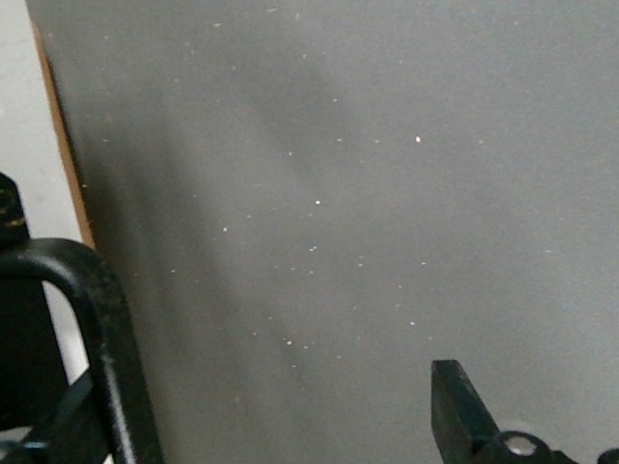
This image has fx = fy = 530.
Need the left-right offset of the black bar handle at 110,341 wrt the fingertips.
Roughly 4.1 cm to the left.
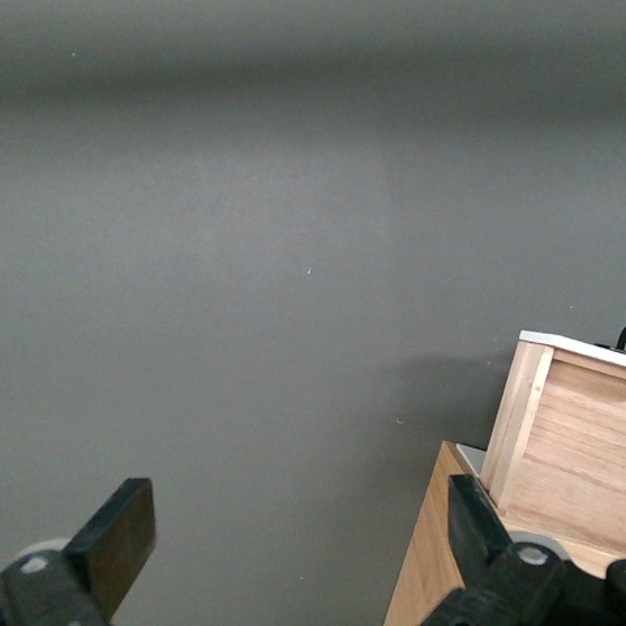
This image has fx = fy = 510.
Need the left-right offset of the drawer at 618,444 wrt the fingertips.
Roughly 27.0 cm to the right.
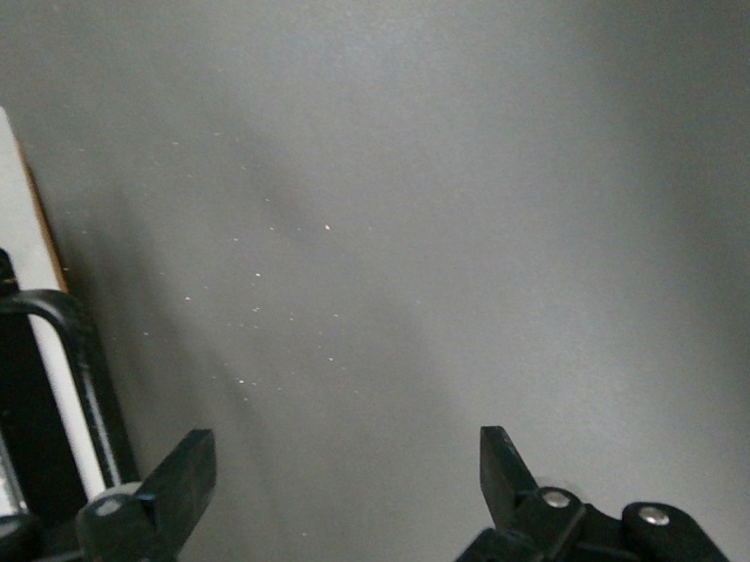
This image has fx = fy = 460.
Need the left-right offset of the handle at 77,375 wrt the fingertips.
Roughly 11.9 cm to the left.
